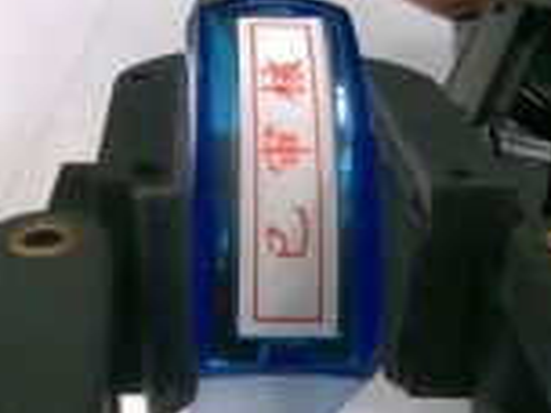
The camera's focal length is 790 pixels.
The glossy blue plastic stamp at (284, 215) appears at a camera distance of 9.5 centimetres.
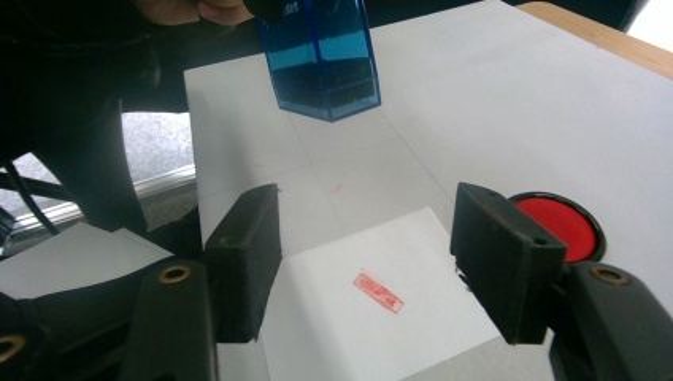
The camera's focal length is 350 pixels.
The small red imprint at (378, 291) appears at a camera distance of 23.3 centimetres.
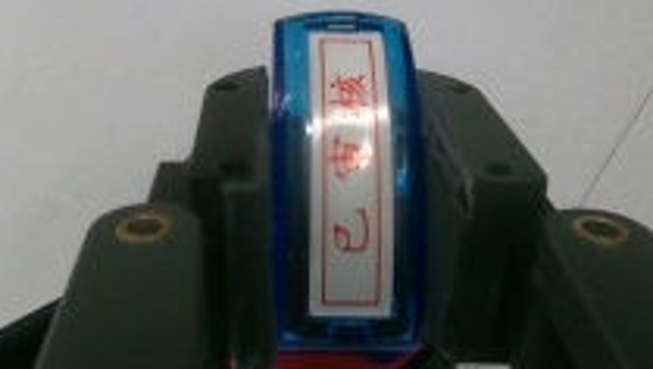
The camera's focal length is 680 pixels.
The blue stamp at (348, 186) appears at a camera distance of 10.0 centimetres.
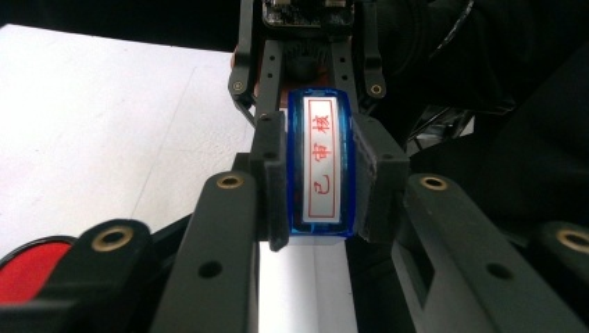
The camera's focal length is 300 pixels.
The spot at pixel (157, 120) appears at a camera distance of 37.2 centimetres.
